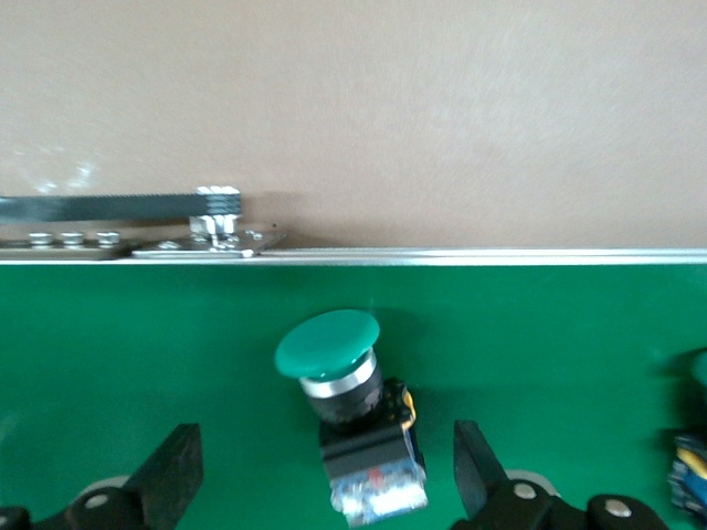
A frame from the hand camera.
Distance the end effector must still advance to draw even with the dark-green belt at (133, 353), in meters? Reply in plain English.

In the gripper's forward direction, the gap from the tips to the dark-green belt at (133, 353) measures 0.015 m.

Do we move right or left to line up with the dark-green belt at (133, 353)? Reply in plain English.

The lateral correction needed for the dark-green belt at (133, 353) is to the left.

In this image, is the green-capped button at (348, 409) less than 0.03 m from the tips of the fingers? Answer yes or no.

yes

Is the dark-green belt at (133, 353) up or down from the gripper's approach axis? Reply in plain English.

To aim directly at the dark-green belt at (133, 353), the end effector must shift, in its own frame, up.

